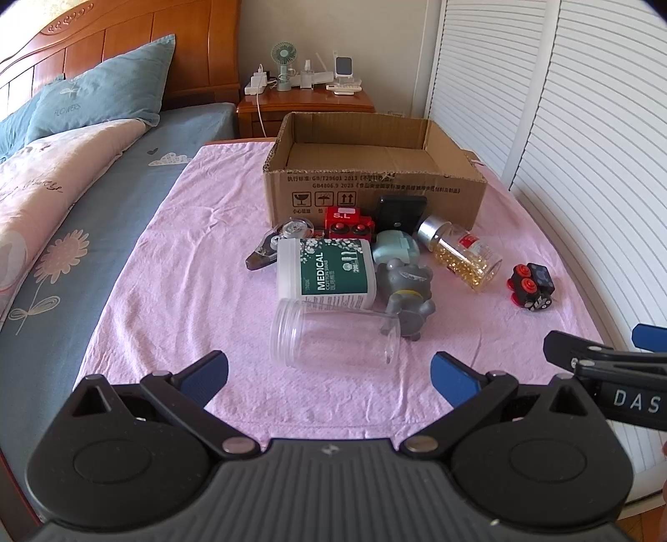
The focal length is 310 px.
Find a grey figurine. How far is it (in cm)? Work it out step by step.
Location: (404, 284)
Opposite edges: (403, 262), (410, 339)
Apparent span = sqrt((410 - 403)**2 + (339 - 262)**2) = 77 px
Real span ~ 6.8 cm
Depth = focal length * real span / apparent span = 310 * 6.8 / 77 = 27.4 cm
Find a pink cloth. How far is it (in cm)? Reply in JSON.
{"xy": [186, 296], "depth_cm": 28.8}
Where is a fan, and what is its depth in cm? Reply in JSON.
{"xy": [283, 53], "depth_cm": 94.5}
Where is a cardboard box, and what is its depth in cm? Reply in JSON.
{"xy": [325, 159], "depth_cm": 46.8}
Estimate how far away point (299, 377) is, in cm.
23.6
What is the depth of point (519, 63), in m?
0.57
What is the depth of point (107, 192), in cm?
57.2
